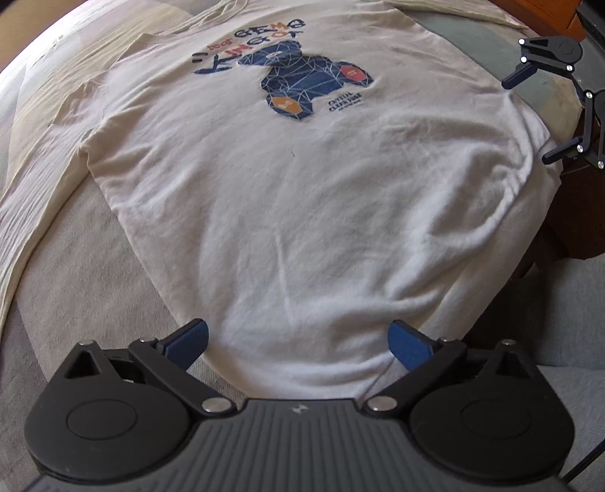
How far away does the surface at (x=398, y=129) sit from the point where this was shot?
7.7 inches
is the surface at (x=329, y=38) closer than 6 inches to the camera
nope
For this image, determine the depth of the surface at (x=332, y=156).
7.4 inches
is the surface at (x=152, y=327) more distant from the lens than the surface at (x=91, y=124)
nope
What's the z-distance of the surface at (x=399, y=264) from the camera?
6.5 inches
